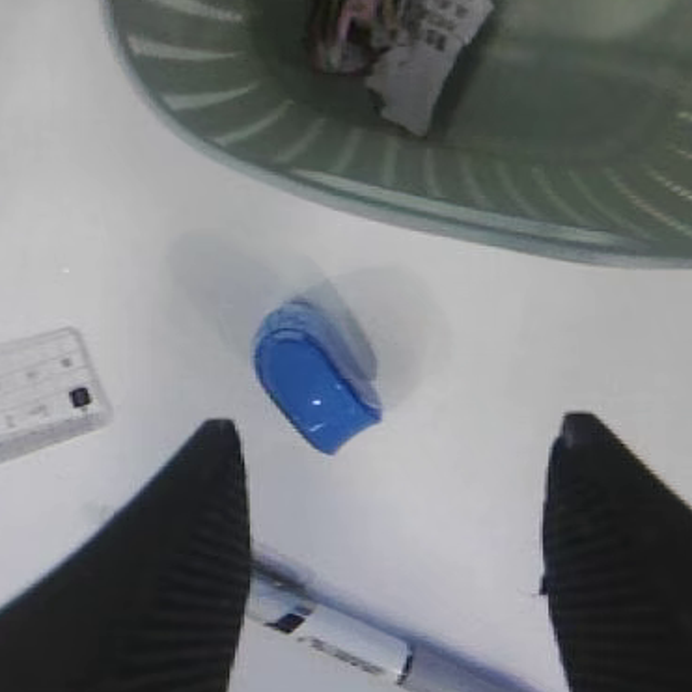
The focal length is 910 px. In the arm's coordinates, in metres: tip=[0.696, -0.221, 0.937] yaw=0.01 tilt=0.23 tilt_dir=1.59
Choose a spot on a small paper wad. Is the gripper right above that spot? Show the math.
Small paper wad: at (444, 6)
Spot straight below the gripper: (383, 240)
Gap right in the image: about 0.017 m
Gap up in the image: about 0.064 m
Image right, in the arm's axes = (cos(yaw), sin(yaw)) = (cos(0.01), sin(0.01)) = (1.000, 0.010)
Image up, in the arm's axes = (-sin(yaw), cos(yaw)) = (-0.010, 1.000)
Move = gap right * image right + gap up * image up = 0.017 * (1.000, 0.010) + 0.064 * (-0.010, 1.000) = (0.016, 0.064) m
Target = tip + move = (0.696, -0.221) + (0.016, 0.064) = (0.712, -0.157) m
Distance to move = sqrt(0.016^2 + 0.064^2) = 0.066 m
Lined up (within 0.02 m)? 0.066 >= 0.02, so no
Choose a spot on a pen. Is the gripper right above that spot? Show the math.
Pen: at (282, 607)
Spot straight below the gripper: (383, 240)
Gap right in the image: about -0.029 m
Gap up in the image: about -0.104 m
Image right, in the arm's axes = (cos(yaw), sin(yaw)) = (cos(0.01), sin(0.01)) = (1.000, 0.010)
Image up, in the arm's axes = (-sin(yaw), cos(yaw)) = (-0.010, 1.000)
Move = gap right * image right + gap up * image up = -0.029 * (1.000, 0.010) + (-0.104) * (-0.010, 1.000) = (-0.028, -0.104) m
Target = tip + move = (0.696, -0.221) + (-0.028, -0.104) = (0.668, -0.325) m
Distance to move = sqrt((-0.028)^2 + (-0.104)^2) = 0.108 m
Lined up (within 0.02 m)? 0.108 >= 0.02, so no
